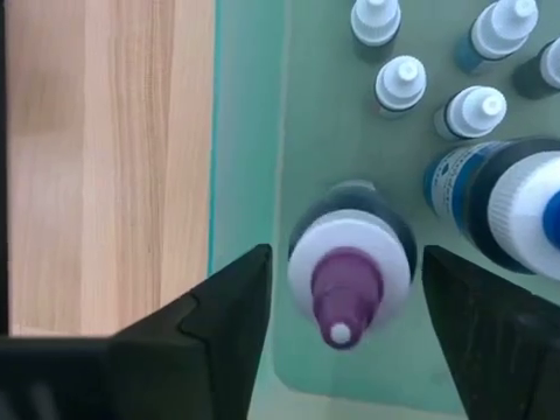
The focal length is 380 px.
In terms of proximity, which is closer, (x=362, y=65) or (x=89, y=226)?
(x=362, y=65)

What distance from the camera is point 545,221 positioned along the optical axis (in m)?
0.073

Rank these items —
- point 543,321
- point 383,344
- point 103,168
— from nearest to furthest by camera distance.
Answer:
1. point 543,321
2. point 383,344
3. point 103,168

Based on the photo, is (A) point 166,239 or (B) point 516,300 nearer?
(B) point 516,300

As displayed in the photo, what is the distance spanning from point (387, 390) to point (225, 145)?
0.143 m

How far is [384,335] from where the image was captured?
0.588 feet

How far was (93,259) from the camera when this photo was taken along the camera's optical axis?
0.208 meters

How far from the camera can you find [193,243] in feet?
0.638

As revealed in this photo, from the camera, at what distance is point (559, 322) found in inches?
2.36

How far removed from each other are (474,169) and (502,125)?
0.073 metres

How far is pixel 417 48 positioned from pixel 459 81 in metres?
0.023

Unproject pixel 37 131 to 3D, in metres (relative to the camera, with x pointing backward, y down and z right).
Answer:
(-0.207, -0.041, -0.126)

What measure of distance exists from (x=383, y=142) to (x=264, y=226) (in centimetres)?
6.8

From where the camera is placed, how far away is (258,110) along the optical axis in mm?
179

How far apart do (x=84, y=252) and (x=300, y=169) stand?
124 mm

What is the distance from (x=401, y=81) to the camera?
12.5 centimetres

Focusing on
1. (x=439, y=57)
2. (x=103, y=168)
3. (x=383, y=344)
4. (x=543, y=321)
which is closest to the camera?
(x=543, y=321)

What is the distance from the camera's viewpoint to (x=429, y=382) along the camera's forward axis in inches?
6.97

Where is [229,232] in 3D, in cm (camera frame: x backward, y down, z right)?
(-18.9, 1.1, -2.5)

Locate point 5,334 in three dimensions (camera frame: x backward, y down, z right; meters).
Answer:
(-0.229, 0.071, -0.157)

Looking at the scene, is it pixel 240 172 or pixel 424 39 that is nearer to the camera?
pixel 424 39

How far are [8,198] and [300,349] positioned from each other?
17.6cm

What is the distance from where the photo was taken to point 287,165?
17.9cm
